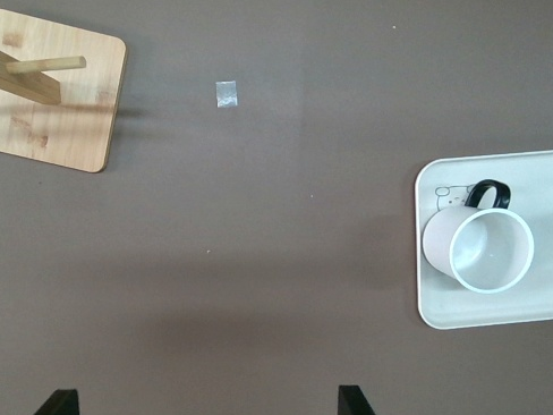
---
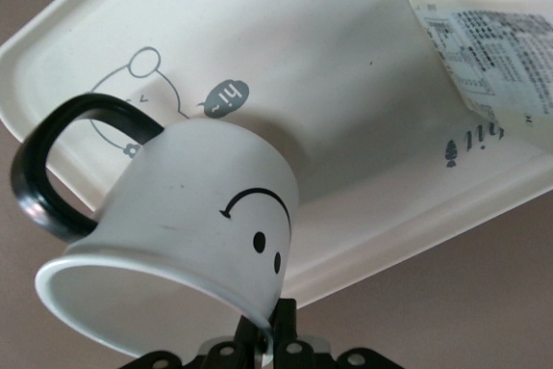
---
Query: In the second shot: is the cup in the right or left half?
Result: left
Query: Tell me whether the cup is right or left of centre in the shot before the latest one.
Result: right
